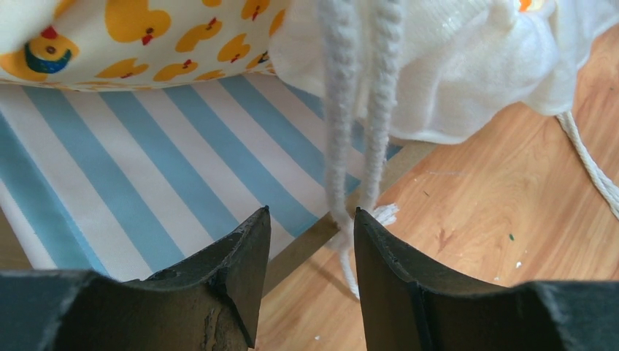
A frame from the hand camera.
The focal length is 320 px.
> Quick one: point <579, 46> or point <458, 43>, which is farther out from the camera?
point <579, 46>
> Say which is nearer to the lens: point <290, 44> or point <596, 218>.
point <290, 44>
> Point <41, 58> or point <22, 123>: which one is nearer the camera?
point <41, 58>
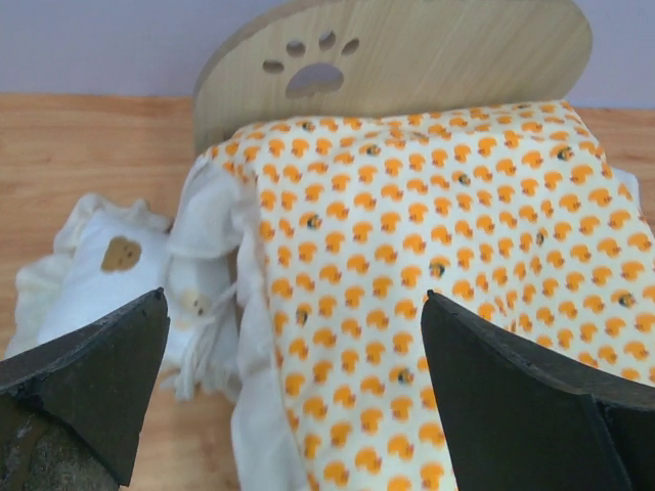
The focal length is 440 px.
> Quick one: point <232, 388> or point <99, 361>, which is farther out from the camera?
point <232, 388>
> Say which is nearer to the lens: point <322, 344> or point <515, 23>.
point <322, 344>
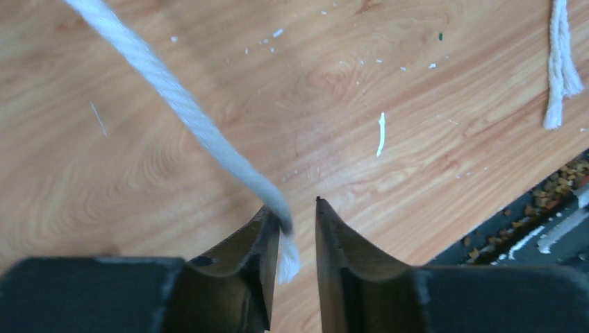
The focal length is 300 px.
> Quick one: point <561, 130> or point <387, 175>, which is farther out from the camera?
point <561, 130>
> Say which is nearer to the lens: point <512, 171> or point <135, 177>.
point <135, 177>
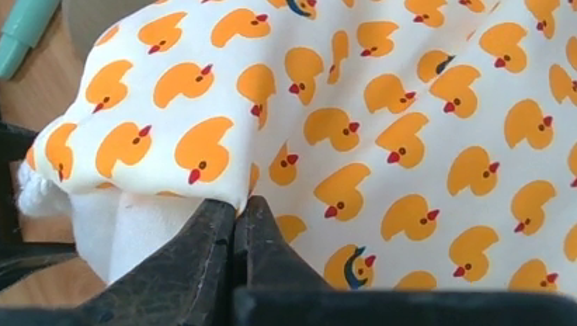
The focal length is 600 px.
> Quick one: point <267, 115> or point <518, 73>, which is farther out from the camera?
point <518, 73>
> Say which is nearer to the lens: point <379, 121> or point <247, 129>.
point <247, 129>
